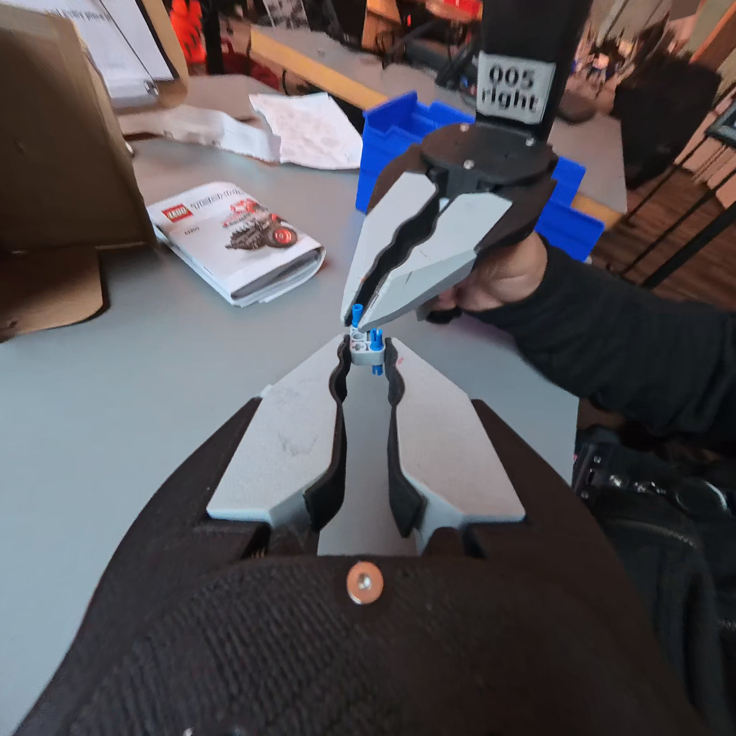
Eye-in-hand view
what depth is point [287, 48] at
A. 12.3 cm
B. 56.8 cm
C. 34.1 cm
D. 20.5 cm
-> B
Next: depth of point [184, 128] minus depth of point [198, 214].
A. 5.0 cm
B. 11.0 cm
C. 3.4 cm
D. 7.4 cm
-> B
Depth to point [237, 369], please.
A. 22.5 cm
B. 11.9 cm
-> A
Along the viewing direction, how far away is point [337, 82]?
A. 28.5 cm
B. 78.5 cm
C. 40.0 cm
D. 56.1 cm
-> D
